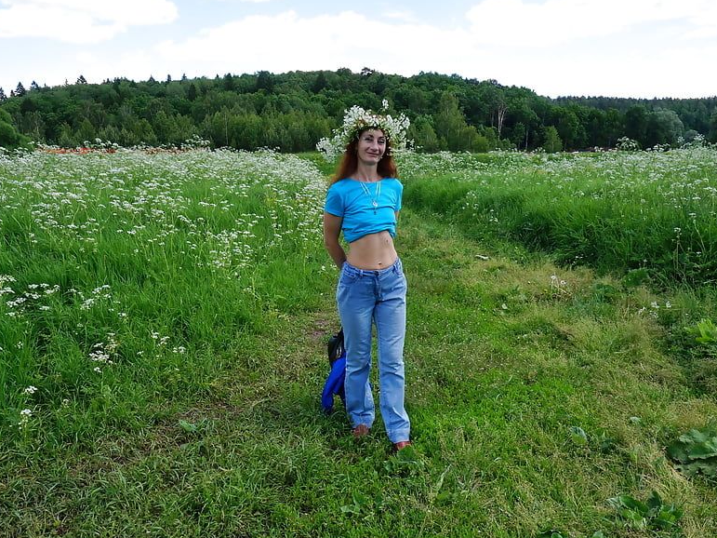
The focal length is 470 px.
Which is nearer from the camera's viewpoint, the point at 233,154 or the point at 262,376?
the point at 262,376

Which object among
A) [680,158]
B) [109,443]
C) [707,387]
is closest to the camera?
[109,443]

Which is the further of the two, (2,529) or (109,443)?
(109,443)

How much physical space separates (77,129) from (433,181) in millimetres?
51956

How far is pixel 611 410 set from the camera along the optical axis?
3767 mm

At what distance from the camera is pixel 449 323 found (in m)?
5.47

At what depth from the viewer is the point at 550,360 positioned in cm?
453

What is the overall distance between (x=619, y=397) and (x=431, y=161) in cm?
1710

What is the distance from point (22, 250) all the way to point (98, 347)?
2.50m

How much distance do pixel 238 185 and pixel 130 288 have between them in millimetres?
5906

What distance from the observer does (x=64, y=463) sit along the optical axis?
3.05m

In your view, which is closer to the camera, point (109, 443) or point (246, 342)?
point (109, 443)

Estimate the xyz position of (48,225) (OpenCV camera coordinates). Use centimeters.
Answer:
(-407, -57, 606)

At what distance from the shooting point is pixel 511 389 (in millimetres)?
4071

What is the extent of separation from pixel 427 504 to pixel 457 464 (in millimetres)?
431

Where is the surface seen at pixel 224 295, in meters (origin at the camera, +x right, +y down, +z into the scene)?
(-1.54, 0.30, 5.34)

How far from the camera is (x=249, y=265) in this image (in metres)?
6.49

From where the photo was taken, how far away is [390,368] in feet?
11.0

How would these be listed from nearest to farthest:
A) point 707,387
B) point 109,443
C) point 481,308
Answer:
1. point 109,443
2. point 707,387
3. point 481,308

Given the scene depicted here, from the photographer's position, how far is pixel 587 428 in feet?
11.6

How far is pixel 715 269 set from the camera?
5.79 metres

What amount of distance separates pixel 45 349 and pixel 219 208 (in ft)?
16.1

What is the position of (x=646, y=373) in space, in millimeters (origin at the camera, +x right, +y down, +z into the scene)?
(2591, 942, 4262)
